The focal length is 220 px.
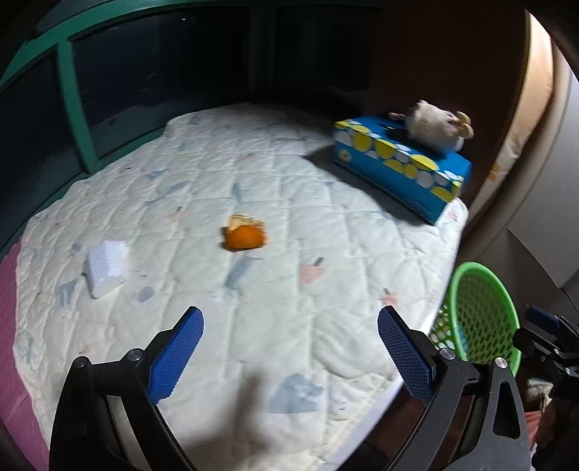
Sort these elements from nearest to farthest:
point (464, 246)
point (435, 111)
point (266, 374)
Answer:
point (266, 374) < point (435, 111) < point (464, 246)

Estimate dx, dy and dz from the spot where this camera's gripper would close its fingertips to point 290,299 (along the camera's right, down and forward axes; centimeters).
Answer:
(0.2, 2.0, 9.4)

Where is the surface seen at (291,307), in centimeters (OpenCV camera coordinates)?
(0.3, 6.1, 22.0)

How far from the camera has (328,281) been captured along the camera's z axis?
0.24m

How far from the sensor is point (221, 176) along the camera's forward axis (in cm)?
36.1

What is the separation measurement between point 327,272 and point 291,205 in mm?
119

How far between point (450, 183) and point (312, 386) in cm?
29.4

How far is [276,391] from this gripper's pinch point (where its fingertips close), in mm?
98

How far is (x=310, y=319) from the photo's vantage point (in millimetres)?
212

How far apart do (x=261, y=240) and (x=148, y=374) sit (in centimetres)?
20.7

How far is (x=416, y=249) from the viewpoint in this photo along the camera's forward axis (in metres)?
0.27

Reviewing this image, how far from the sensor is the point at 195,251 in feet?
0.85

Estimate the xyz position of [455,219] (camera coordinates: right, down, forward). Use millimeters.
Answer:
(299, -49, 316)

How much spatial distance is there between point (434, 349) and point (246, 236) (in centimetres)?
21.9

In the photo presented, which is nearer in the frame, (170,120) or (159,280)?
(159,280)

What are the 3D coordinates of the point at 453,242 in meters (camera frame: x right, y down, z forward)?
(0.262, -0.006, 0.285)

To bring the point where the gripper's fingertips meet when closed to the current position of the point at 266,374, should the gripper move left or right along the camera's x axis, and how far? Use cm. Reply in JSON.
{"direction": "left", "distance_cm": 2.0}

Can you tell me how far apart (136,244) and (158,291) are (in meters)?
0.09

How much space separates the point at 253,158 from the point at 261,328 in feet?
1.04

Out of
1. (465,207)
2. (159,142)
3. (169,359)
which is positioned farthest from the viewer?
(159,142)

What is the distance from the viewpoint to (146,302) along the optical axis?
211mm

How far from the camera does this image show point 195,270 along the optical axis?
242 millimetres

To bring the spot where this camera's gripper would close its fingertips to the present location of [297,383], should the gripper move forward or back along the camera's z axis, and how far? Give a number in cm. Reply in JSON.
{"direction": "forward", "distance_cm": 4.0}

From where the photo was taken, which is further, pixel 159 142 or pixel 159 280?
pixel 159 142

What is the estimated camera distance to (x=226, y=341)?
0.635ft

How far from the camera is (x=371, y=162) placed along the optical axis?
32.5cm

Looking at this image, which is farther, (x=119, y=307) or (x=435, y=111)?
(x=435, y=111)
